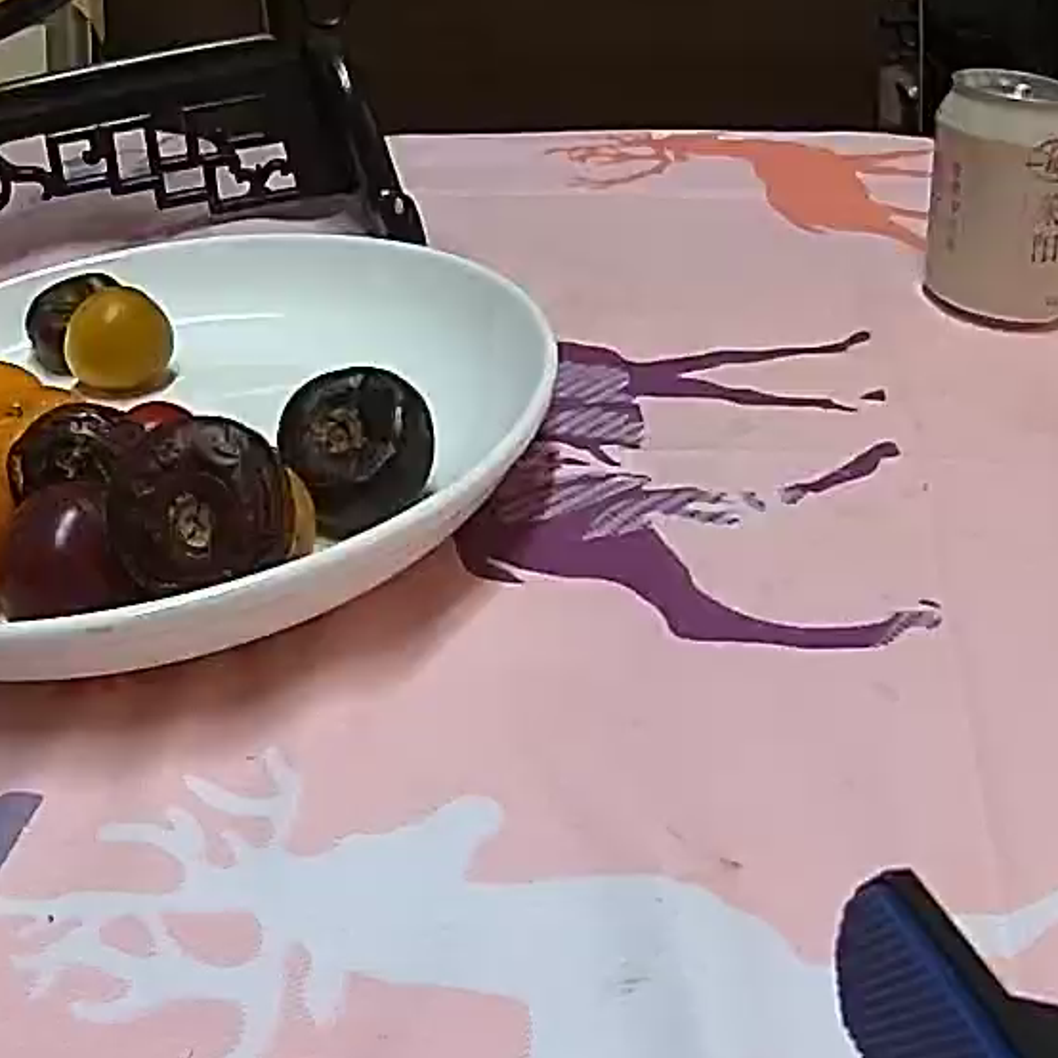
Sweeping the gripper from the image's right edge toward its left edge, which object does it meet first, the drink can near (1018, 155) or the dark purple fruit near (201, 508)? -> the drink can
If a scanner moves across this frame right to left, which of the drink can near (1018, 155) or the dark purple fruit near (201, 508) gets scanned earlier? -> the drink can
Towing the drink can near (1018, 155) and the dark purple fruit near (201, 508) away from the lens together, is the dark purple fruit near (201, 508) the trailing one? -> yes
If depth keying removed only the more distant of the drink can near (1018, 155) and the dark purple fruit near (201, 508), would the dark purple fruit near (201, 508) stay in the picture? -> yes
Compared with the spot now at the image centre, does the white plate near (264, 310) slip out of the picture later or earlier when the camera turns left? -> later
